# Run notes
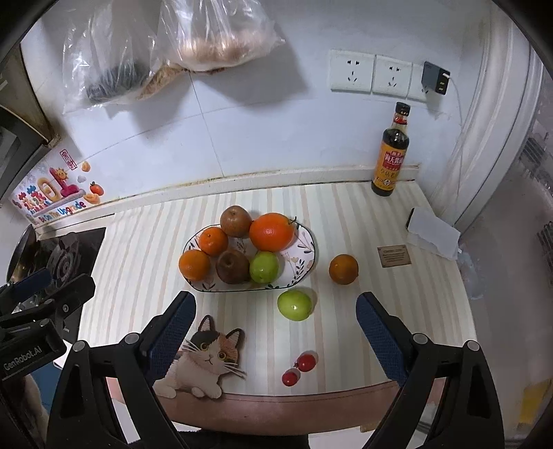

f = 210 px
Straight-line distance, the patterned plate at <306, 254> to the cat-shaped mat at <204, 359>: 27.8 cm.
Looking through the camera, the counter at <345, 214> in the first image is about 47.2 cm away.
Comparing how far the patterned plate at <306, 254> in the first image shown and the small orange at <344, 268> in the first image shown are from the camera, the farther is the patterned plate.
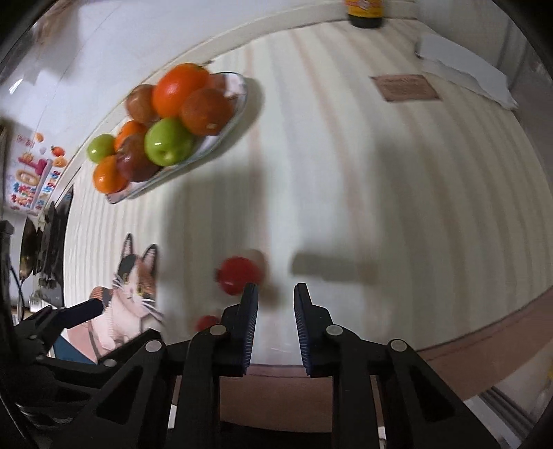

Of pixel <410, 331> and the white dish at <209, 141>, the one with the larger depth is the white dish at <209, 141>.
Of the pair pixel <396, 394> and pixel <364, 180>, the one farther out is pixel <364, 180>.
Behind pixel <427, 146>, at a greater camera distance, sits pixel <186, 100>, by 2.8 cm.
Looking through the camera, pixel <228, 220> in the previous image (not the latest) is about 39.5 cm away.
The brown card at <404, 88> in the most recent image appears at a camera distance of 15.9 cm.
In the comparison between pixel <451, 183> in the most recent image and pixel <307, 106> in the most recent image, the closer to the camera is pixel <451, 183> in the most recent image.
